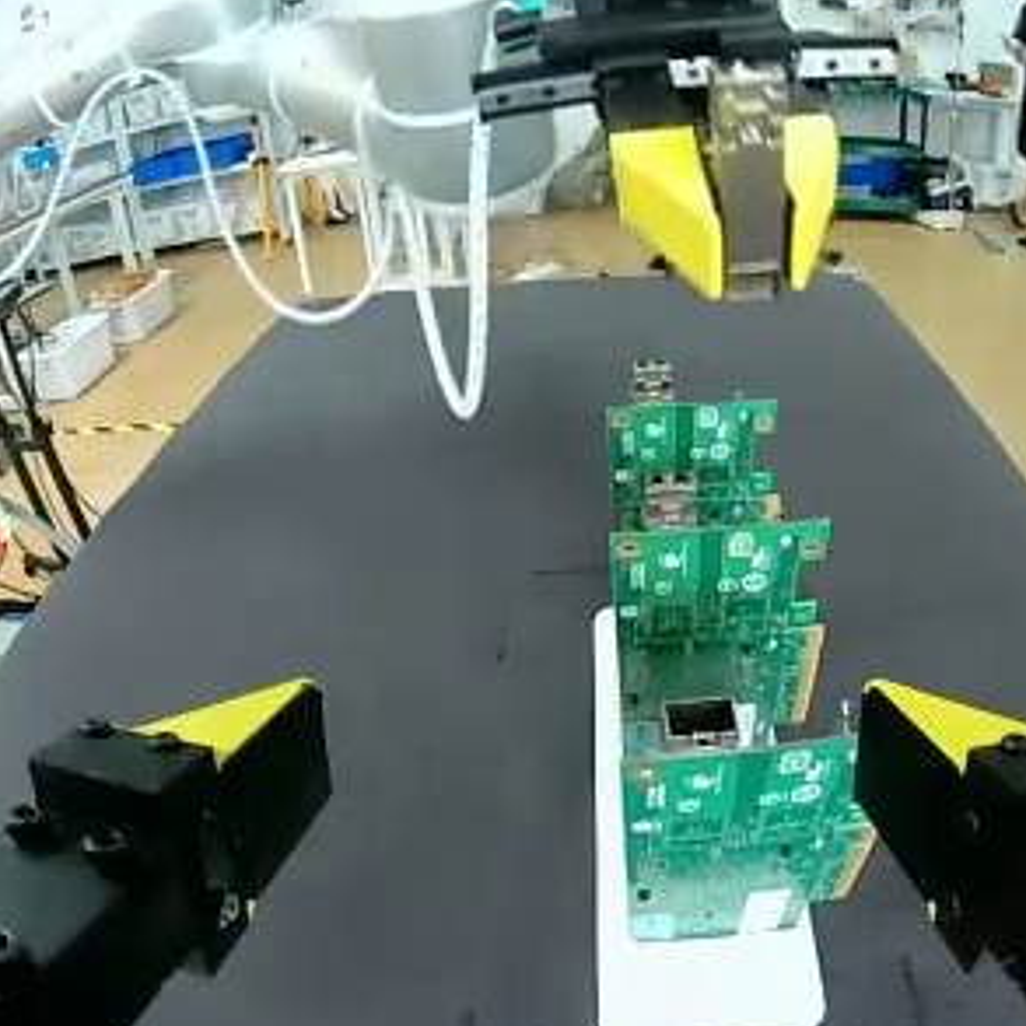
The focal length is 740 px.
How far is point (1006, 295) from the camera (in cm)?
276.5
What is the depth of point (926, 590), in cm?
38.5
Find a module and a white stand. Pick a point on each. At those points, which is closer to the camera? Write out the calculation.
Module: pixel (747, 828), depth ~ 16.1 cm
White stand: pixel (702, 992), depth ~ 20.6 cm
Compare the depths: 16.1 < 20.6
Answer: module
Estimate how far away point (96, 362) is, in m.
2.577
